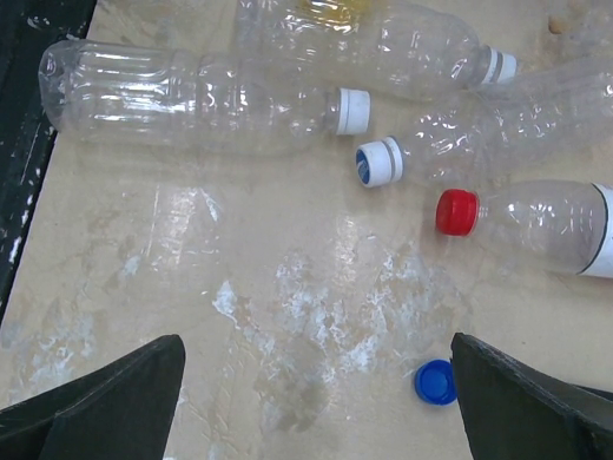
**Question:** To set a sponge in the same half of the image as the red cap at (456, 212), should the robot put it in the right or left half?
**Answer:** right

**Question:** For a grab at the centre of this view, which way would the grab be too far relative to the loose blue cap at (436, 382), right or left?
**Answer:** left

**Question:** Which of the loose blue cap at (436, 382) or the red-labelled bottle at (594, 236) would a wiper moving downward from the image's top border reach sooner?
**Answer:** the red-labelled bottle

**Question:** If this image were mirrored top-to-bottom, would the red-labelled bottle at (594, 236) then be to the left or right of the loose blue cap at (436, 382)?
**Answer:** right

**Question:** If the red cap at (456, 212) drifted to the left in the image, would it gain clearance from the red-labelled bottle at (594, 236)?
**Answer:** yes

